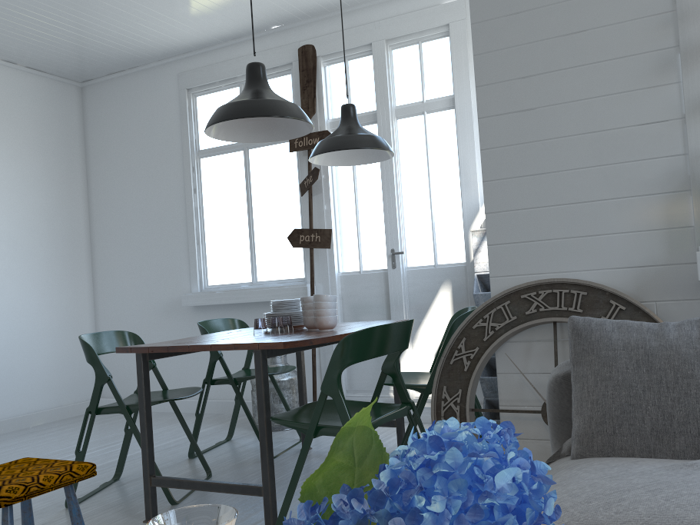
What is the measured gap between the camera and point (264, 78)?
407cm

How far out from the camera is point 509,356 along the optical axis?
3093 millimetres

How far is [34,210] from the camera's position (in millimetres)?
7104

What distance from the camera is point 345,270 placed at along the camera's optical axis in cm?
624

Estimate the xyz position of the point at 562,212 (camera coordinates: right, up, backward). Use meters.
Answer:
(0.93, 0.22, -2.99)

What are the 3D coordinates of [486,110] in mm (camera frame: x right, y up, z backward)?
(633, 704, -3148)

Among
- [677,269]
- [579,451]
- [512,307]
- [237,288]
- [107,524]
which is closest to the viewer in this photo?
[579,451]

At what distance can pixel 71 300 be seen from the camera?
24.3 ft

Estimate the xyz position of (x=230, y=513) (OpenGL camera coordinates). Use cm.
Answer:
(-13, -28, -77)

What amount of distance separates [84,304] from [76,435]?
1.80m

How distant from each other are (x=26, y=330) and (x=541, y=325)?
18.6 ft

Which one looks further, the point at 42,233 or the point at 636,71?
the point at 42,233

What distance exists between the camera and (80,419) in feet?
23.2

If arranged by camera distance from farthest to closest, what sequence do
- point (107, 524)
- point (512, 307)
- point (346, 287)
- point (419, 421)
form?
point (346, 287) → point (107, 524) → point (419, 421) → point (512, 307)

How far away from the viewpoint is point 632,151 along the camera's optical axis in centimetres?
285

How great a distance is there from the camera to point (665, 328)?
91.2 inches

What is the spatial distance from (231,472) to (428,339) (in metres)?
2.11

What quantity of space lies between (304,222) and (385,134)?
3.67ft

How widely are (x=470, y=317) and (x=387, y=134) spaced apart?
10.4 ft

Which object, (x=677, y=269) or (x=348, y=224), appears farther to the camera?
(x=348, y=224)

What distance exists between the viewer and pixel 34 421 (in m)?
6.87

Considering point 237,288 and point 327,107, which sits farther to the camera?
point 237,288

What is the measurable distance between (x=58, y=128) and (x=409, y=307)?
14.4 ft
